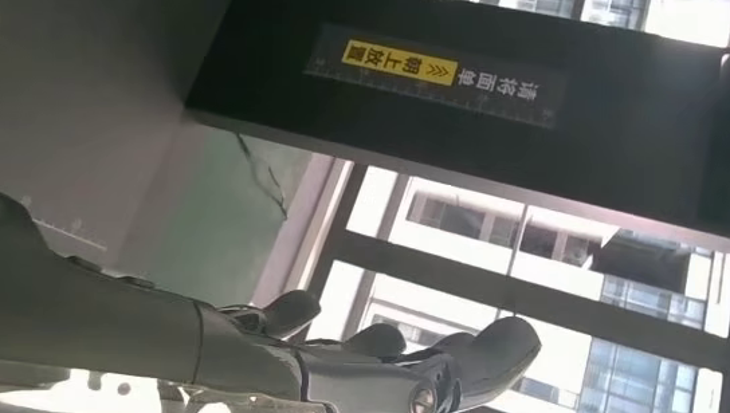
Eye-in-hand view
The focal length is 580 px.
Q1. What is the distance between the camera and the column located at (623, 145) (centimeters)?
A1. 38.6 centimeters

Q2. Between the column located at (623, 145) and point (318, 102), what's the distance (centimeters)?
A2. 22.4 centimeters

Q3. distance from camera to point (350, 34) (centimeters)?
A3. 45.8 centimeters

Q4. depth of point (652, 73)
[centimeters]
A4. 39.4 centimeters

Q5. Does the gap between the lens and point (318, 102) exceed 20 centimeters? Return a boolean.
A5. true

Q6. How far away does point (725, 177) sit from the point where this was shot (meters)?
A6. 0.367 meters

